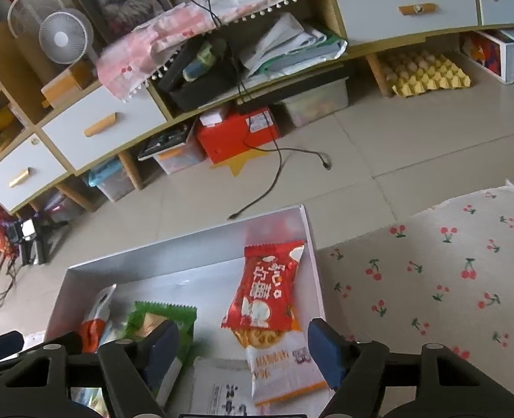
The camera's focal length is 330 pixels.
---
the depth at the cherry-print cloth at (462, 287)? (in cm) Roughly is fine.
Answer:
20 cm
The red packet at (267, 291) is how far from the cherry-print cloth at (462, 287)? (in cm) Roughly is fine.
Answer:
14 cm
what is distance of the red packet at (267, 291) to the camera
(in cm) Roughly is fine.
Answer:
23 cm
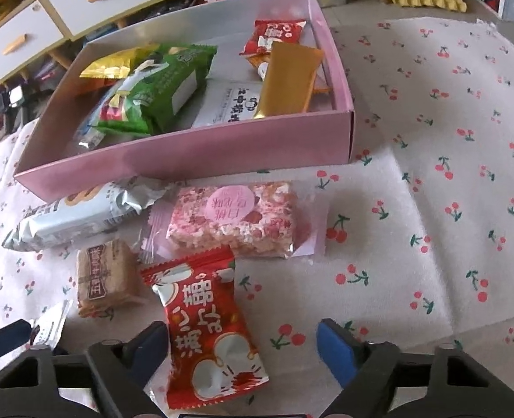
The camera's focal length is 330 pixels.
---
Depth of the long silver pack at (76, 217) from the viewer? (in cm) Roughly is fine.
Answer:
19 cm
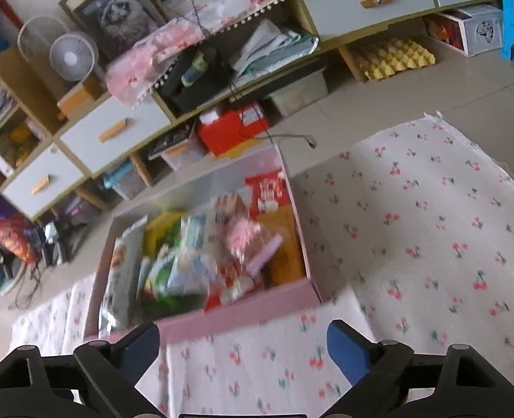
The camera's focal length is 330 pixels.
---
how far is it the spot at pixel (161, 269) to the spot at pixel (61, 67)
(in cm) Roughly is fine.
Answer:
101 cm
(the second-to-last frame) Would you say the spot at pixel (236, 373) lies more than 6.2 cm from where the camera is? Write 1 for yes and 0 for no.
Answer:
1
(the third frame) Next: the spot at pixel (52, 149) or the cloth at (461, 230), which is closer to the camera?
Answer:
the cloth at (461, 230)
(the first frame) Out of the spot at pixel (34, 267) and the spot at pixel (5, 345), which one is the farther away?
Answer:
the spot at pixel (34, 267)
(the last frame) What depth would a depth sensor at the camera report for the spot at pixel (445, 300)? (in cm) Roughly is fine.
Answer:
22 cm
